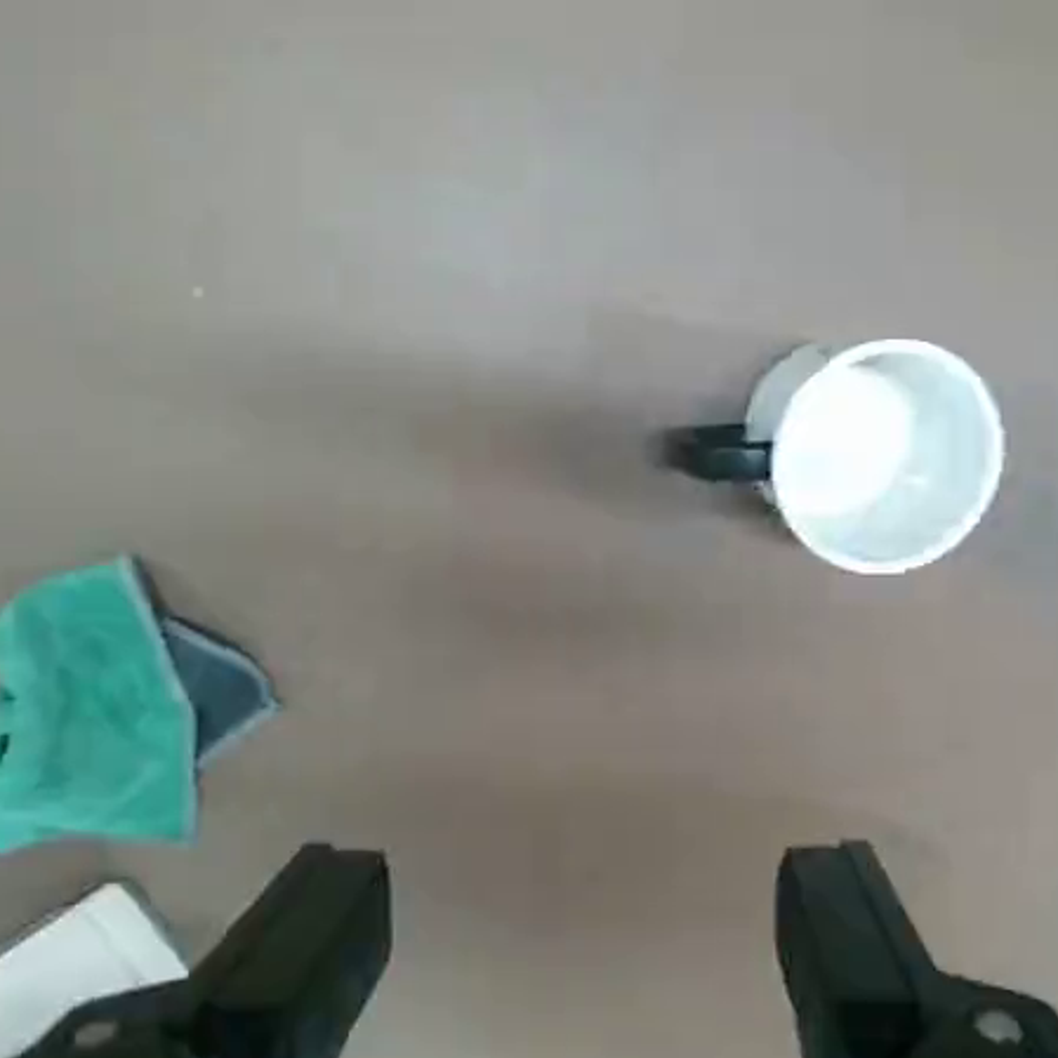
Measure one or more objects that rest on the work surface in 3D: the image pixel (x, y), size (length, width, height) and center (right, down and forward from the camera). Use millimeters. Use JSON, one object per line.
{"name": "white mug", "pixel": [880, 458], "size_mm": [121, 97, 76], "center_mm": [138, -43, 396]}

